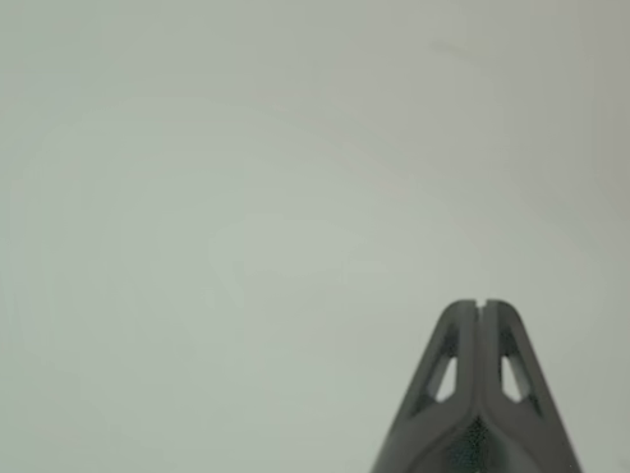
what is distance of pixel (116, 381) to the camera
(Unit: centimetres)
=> Estimated at 81 centimetres.
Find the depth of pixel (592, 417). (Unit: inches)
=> I'd estimate 29 inches.
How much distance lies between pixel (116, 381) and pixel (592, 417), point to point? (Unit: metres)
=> About 0.58 metres.
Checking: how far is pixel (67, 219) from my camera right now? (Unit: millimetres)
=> 737 millimetres from the camera.
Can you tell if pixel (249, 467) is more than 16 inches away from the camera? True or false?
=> true
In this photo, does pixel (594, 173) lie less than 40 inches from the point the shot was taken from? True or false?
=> true
